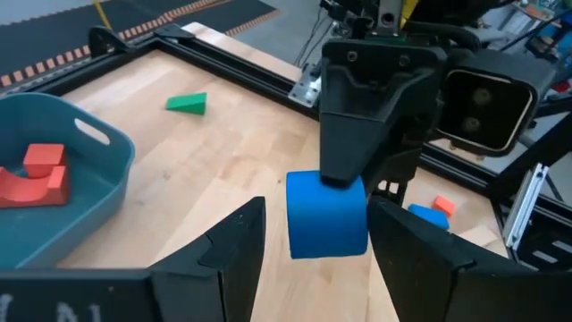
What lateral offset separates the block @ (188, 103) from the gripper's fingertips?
171 mm left, more or less.
